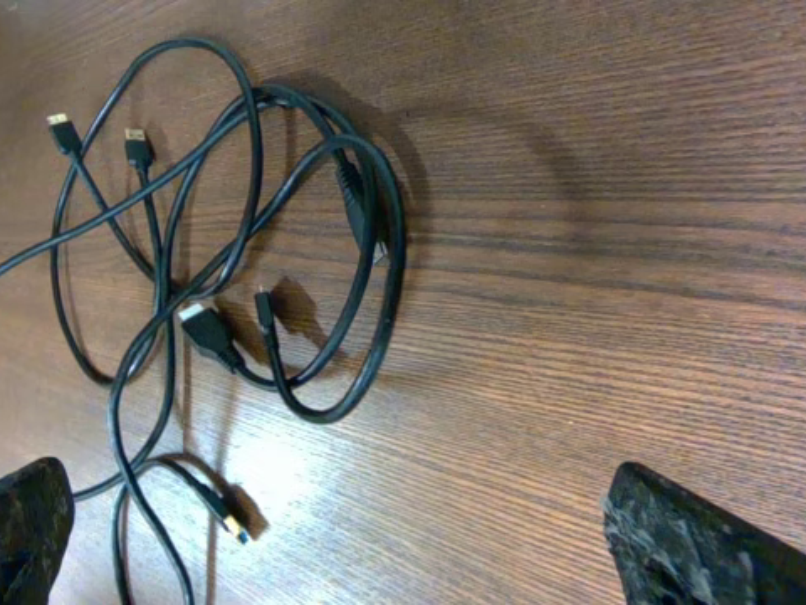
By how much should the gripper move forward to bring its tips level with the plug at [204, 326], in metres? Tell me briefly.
Something like 0.193 metres.
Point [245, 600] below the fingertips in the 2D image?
Yes.
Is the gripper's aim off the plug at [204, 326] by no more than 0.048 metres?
No
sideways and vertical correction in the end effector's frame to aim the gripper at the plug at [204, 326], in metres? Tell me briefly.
Move 0.075 metres left and 0.066 metres down.
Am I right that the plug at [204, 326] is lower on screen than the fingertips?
No.
